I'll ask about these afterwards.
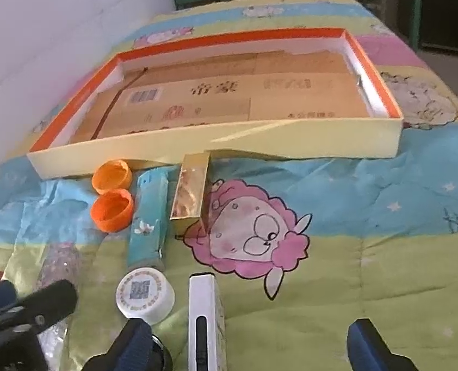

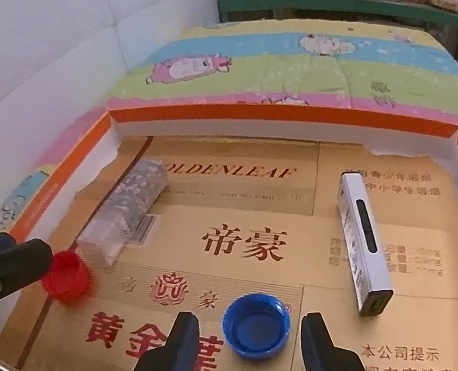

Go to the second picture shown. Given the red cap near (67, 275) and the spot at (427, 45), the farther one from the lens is the spot at (427, 45).
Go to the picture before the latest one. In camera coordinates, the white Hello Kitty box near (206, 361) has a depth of 11.7 centimetres.
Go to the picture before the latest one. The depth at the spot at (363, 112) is 27.0 centimetres.
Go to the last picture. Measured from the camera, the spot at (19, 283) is 12.3 centimetres away.
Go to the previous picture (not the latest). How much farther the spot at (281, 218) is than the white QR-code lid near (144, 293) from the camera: 3.7 centimetres.
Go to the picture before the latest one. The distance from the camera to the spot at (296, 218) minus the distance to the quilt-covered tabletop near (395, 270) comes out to 3.8 centimetres.
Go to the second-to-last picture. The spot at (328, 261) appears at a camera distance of 16.9 centimetres.
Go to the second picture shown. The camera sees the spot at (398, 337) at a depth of 13.4 centimetres.
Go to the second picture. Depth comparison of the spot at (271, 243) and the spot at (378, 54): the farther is the spot at (378, 54).
